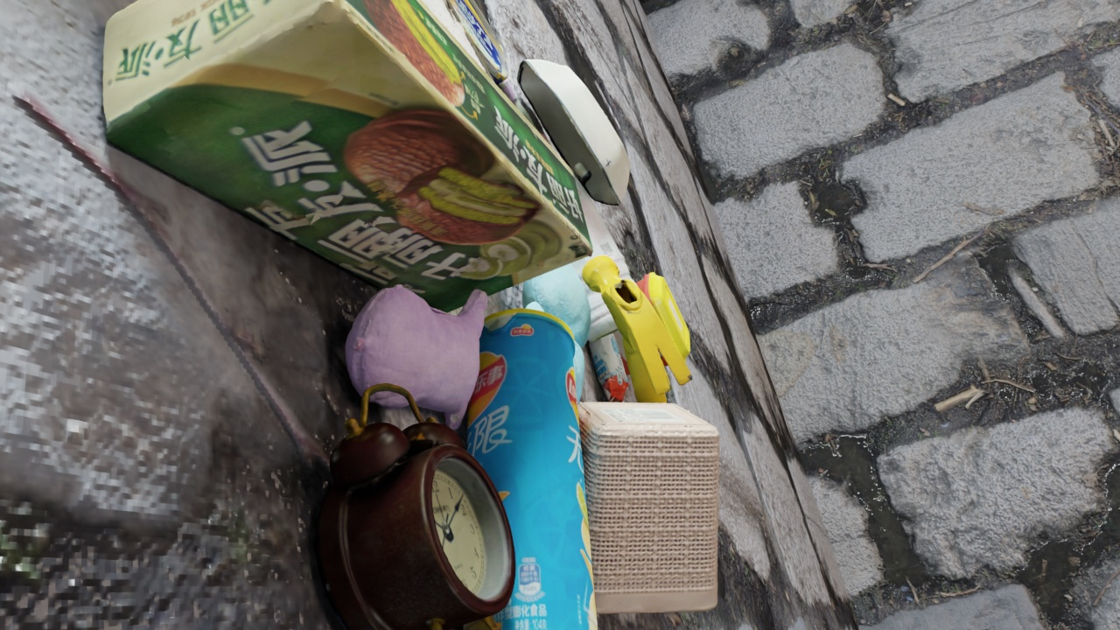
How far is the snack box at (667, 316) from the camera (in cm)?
85.4
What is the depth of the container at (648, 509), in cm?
50.8
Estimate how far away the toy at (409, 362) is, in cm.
42.6
